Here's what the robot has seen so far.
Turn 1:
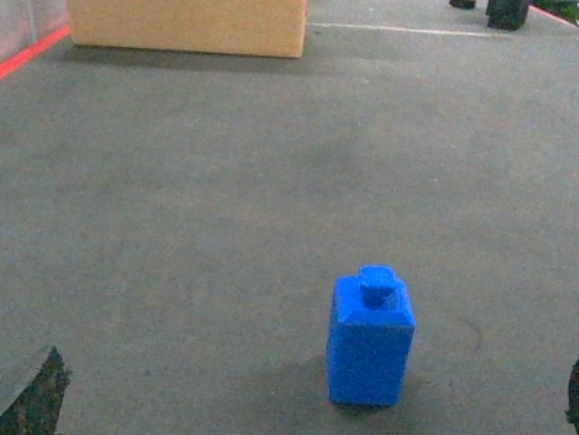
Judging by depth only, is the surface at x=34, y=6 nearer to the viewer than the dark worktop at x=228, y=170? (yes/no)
No.
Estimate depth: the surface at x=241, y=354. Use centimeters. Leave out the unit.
41.5
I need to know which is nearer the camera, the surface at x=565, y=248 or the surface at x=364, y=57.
surface at x=565, y=248
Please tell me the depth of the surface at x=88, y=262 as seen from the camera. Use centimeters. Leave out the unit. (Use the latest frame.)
51.1
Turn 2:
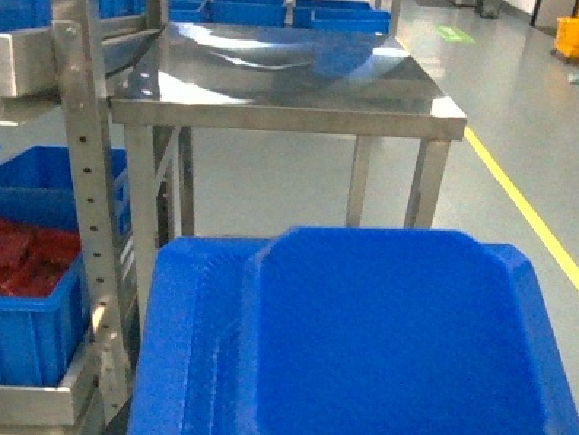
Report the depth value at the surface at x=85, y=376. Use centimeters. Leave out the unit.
100.0
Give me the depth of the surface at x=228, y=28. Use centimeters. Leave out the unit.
143.3
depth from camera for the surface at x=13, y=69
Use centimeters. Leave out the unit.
66.5
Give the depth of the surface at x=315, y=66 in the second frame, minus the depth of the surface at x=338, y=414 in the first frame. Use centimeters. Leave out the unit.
78.0
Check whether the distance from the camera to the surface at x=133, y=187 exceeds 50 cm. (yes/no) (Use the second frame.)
Yes.
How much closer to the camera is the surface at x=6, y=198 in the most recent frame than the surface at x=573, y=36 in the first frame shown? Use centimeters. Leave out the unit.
20.8
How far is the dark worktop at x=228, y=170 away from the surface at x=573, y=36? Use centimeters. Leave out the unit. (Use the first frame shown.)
120.1
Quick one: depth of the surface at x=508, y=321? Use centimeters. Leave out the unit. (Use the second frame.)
6.5
